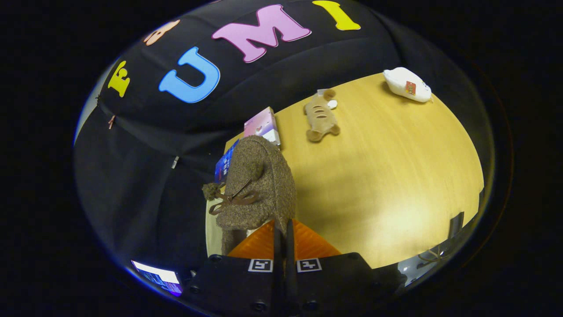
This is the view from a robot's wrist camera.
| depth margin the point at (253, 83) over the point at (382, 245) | 13.8in. |
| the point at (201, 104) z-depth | 25.9in. |
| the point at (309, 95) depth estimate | 26.7in. |
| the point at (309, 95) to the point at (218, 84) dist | 19.0in. |
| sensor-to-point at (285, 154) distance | 22.2in. |
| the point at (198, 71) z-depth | 18.2in. |
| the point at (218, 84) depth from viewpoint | 22.3in. |
